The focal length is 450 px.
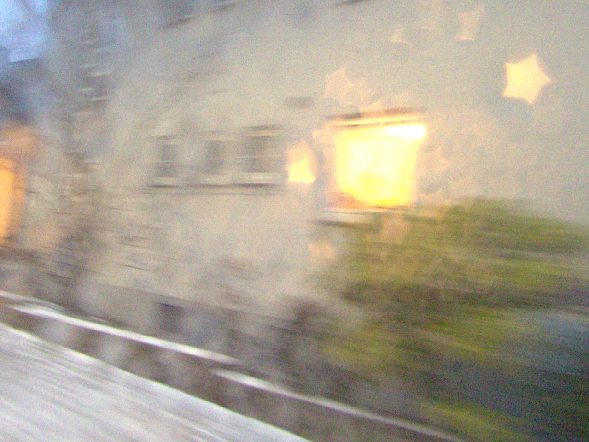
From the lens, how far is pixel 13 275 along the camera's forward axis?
20.3 feet

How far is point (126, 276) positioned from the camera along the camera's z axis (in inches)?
306

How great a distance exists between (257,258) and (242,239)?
1.28 feet

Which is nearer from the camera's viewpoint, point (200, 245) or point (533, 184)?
point (533, 184)

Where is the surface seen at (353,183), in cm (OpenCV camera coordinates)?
(75, -45, 587)

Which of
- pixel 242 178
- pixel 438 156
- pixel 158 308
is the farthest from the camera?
pixel 158 308

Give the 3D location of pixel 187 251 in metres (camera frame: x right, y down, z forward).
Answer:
(-1.68, 0.47, 7.05)

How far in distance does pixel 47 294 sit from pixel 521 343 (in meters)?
7.36

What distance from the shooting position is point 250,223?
6452 mm

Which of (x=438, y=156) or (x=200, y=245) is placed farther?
(x=200, y=245)

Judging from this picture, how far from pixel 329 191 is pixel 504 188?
2017 mm

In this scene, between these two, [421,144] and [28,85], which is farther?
[28,85]

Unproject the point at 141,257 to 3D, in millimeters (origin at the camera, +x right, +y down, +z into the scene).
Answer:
(-2627, 595, 7602)

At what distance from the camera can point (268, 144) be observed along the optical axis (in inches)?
250

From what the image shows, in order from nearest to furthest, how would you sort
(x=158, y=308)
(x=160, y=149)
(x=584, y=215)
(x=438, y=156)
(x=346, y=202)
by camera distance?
(x=584, y=215) → (x=438, y=156) → (x=346, y=202) → (x=158, y=308) → (x=160, y=149)

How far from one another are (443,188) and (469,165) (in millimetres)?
336

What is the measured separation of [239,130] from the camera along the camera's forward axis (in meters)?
6.70

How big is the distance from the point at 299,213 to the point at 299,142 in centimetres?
92

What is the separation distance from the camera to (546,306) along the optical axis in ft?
12.2

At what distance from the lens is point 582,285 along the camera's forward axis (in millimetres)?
2904

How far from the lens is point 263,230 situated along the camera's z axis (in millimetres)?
6319

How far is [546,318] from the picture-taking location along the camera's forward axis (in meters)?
4.17

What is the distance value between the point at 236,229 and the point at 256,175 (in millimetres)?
806
